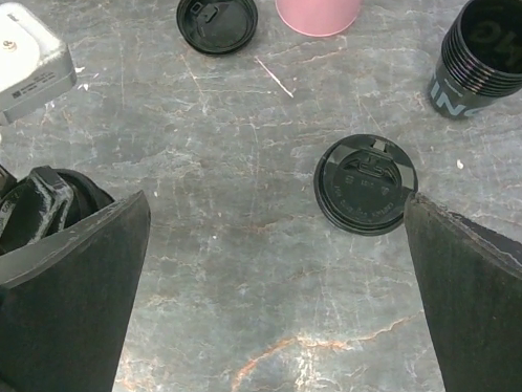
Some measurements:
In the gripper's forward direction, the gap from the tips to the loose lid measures 15 in.
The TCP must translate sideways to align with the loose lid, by 3 in left.
